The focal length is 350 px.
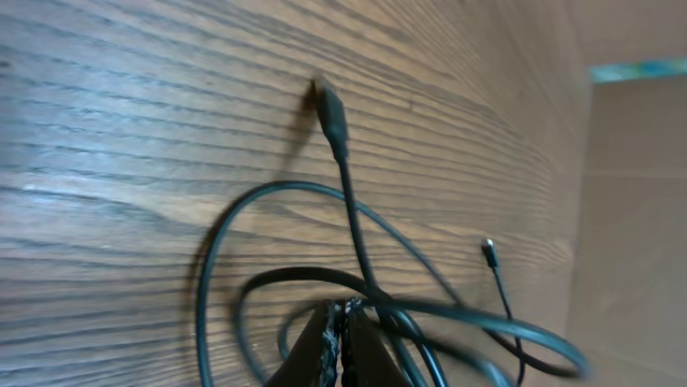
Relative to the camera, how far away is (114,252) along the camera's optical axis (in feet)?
0.371

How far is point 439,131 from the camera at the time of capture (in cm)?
27.0

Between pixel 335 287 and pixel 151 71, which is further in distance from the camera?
pixel 335 287

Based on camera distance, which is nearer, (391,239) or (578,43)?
(391,239)

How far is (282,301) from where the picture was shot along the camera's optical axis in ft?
0.550

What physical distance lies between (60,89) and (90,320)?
7.1 centimetres

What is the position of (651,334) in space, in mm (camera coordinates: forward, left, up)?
(703, -623, -286)

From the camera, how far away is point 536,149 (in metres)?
0.478

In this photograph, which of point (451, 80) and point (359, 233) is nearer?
point (359, 233)

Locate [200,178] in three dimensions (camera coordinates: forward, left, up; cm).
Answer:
(13.3, 5.5, 0.6)

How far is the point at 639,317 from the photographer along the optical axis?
2.351 ft

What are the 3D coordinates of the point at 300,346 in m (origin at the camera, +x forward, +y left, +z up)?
(0.066, 0.009, -0.029)

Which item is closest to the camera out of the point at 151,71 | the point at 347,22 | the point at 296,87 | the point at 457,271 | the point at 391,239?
the point at 151,71

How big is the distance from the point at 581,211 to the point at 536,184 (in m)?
0.417

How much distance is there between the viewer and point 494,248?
0.373 metres

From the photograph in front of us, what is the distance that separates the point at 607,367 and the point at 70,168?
98.4cm

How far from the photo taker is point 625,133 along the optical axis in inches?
29.94

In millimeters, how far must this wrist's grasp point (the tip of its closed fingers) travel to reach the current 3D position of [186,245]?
70

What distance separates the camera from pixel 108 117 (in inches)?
4.30

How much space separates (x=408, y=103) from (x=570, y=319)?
81.2 cm

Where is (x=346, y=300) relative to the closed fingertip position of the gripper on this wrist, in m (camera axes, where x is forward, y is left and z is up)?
(0.107, -0.002, -0.028)

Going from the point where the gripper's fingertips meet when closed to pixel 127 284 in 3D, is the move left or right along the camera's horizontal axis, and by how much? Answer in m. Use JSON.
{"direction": "left", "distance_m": 0.072}

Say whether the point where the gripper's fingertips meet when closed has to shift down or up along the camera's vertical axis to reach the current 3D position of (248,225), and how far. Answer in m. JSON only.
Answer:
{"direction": "up", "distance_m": 0.020}

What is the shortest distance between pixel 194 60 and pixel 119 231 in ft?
0.216

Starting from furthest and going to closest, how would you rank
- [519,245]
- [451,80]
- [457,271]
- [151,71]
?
[519,245] > [457,271] > [451,80] > [151,71]

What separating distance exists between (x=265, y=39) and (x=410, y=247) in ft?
0.546

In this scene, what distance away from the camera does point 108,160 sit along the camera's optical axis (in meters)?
0.110
